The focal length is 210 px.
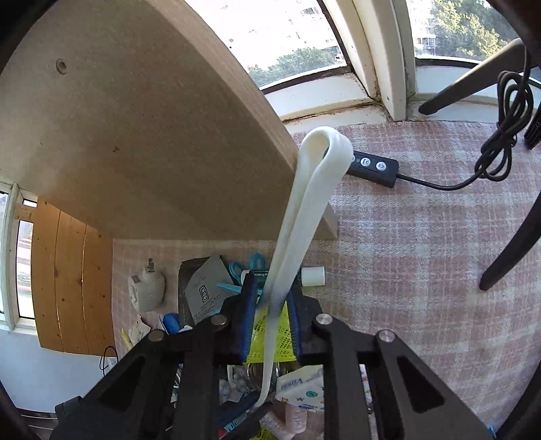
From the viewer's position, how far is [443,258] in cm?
11.6

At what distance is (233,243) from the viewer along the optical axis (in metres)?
0.22

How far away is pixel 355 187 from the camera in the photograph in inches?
6.45

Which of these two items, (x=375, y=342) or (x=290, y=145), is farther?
(x=290, y=145)

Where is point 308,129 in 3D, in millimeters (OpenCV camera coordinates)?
(38, -98, 194)

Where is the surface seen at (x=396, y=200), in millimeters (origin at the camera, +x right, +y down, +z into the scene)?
(100, -20, 144)

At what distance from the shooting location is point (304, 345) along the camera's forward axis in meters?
0.07

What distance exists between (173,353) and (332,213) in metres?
0.13

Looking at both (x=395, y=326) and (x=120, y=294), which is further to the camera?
(x=120, y=294)

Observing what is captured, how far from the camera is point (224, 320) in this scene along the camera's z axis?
0.253 ft

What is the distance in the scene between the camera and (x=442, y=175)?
124mm

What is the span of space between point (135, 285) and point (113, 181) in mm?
171

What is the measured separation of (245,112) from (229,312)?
0.265 feet

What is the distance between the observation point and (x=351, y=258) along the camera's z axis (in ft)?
0.51

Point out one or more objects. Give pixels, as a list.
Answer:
- window (298, 44)

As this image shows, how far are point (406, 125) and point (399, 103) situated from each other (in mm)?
24

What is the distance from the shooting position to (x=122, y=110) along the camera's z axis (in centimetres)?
6.2

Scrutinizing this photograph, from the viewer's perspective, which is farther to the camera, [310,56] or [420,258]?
[310,56]
